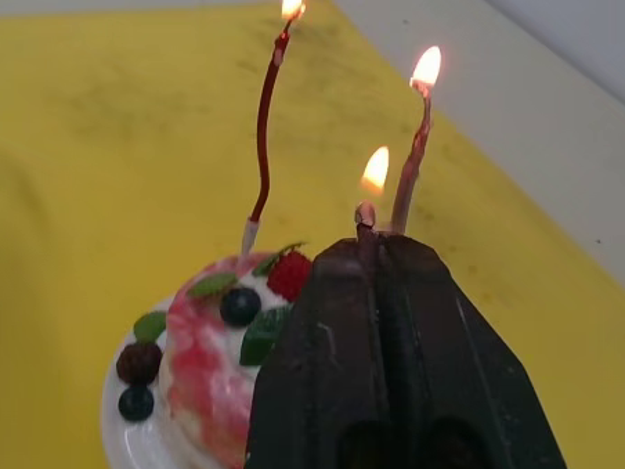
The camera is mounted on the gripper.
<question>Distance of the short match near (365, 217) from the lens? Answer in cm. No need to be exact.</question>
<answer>11 cm</answer>
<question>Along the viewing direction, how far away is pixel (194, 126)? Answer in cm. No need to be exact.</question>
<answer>37 cm</answer>
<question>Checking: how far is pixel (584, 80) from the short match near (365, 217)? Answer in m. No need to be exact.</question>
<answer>0.58 m</answer>
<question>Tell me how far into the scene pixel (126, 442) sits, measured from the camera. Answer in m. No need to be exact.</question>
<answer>0.22 m</answer>
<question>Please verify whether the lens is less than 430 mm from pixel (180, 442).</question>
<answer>yep</answer>
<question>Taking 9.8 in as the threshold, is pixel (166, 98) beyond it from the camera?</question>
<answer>yep</answer>
